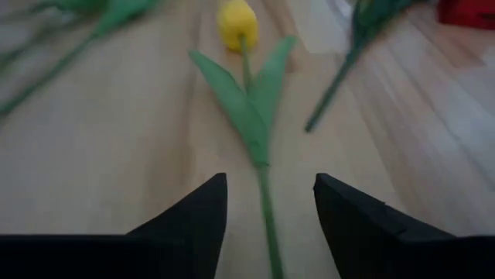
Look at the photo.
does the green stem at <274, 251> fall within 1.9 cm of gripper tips No.
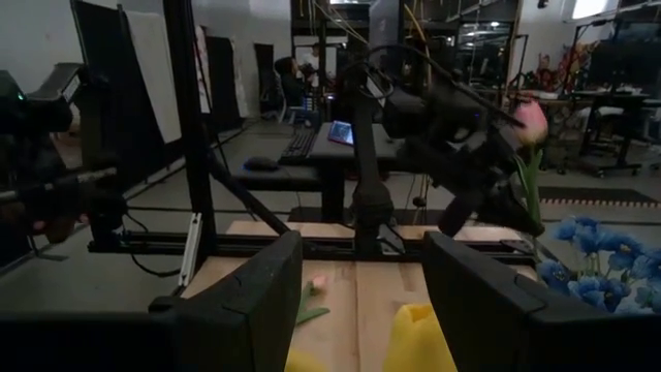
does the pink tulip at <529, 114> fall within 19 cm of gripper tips No.
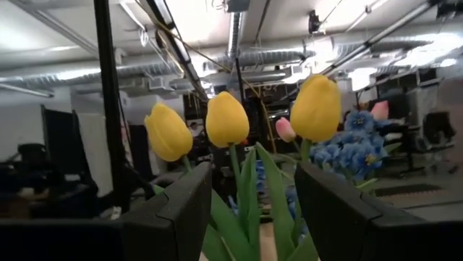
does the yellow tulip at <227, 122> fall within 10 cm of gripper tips Yes.
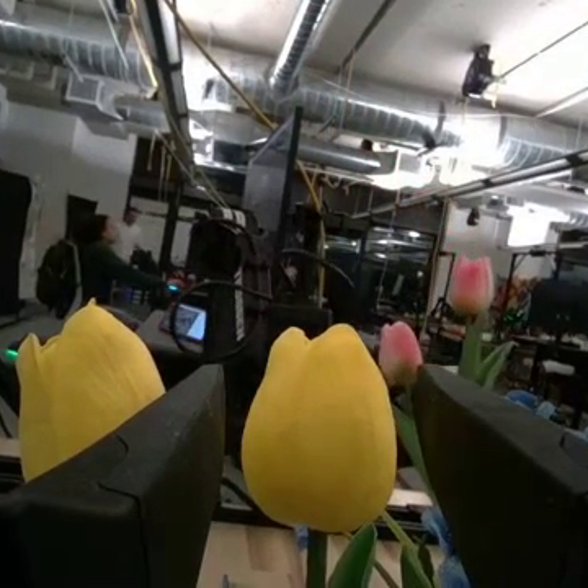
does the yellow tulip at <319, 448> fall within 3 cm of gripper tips Yes.
